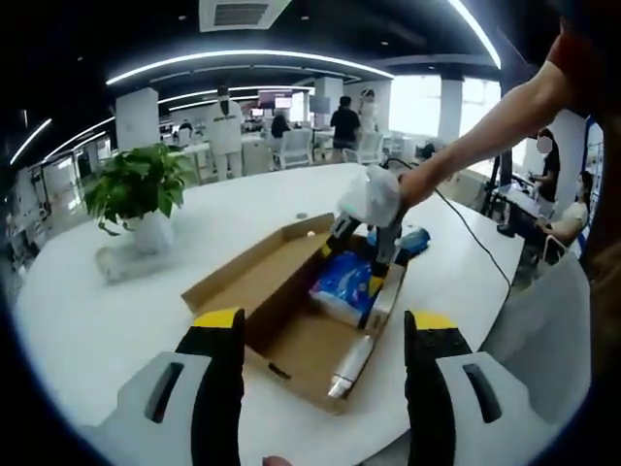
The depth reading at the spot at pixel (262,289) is 29 cm.
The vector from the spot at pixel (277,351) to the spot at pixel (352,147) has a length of 328 cm.
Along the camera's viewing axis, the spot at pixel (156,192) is 36 cm out.
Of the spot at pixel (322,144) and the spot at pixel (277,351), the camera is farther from the spot at pixel (322,144).
